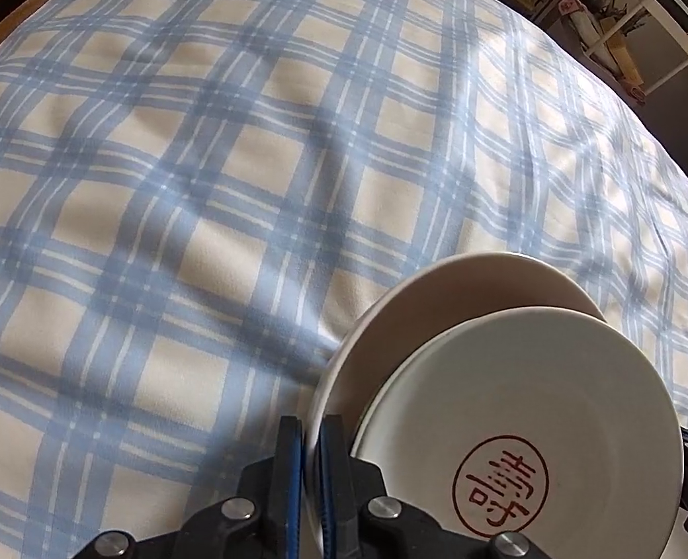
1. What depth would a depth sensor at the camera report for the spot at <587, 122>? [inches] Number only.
11.3
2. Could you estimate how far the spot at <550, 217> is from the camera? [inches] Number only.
8.6
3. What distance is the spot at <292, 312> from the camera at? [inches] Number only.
5.9
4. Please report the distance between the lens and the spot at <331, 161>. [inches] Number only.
6.9
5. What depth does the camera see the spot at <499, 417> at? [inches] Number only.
5.0
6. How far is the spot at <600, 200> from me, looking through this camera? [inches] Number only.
9.6
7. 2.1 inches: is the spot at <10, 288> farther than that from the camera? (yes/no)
Yes.
